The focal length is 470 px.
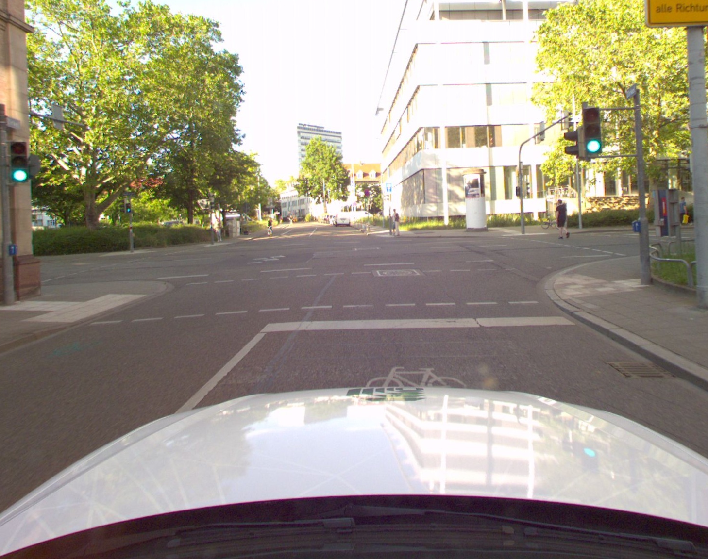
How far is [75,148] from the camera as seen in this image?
2989 cm

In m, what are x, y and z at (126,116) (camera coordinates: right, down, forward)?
(-14.48, -10.37, 29.75)

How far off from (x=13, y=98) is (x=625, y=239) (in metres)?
20.2

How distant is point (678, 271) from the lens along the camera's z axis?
7.78 m

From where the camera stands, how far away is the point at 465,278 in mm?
10533

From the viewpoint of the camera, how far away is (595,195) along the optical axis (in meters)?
37.4

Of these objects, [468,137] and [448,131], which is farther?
[448,131]

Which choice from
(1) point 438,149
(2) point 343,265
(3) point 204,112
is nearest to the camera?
(2) point 343,265

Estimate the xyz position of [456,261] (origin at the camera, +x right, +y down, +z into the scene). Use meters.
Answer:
(3.07, -0.56, 13.88)

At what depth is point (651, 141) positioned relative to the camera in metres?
28.6

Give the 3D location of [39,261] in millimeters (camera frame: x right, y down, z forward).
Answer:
(-6981, -459, 10964)

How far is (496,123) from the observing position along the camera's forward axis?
40.4 meters

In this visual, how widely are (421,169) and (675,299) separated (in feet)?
120

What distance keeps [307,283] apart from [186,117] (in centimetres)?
2232

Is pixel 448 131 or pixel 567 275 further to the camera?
pixel 448 131

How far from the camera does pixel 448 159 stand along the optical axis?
134ft

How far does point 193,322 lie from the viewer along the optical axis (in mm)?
7692

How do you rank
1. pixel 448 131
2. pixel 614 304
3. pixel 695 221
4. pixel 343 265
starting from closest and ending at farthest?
pixel 695 221 → pixel 614 304 → pixel 343 265 → pixel 448 131

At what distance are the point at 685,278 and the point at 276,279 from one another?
27.6 feet

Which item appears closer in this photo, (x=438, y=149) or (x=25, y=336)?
(x=25, y=336)

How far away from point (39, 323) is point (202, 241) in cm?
2620

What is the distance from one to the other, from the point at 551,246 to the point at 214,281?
12.0 m

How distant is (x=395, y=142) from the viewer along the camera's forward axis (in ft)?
212
